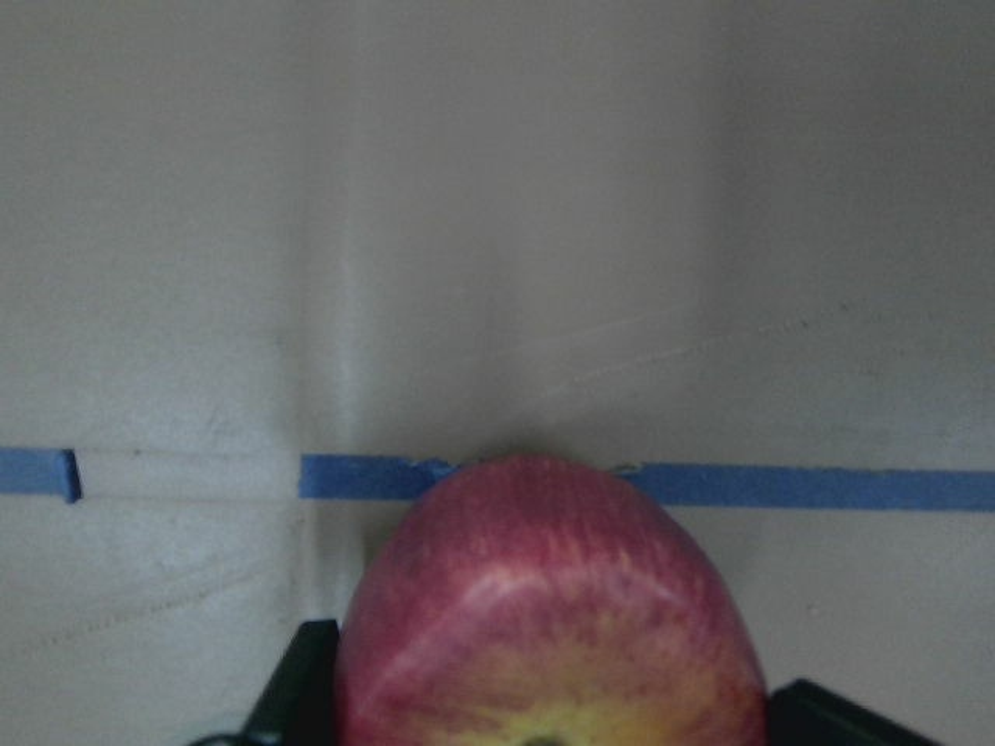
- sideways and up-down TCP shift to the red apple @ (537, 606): left by 0.006 m, up by 0.026 m
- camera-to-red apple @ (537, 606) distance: 0.113 m
